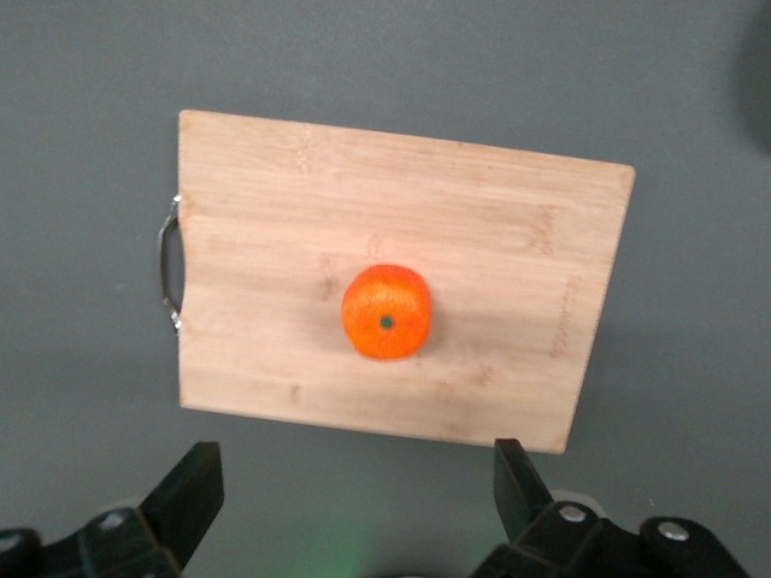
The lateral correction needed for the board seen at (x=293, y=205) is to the left.
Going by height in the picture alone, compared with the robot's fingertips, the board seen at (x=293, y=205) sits higher.
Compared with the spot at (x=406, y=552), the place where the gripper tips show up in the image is higher.
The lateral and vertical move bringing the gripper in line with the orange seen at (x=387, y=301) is 1 cm to the right and 4 cm up.
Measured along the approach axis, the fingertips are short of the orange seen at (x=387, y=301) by 15 cm.
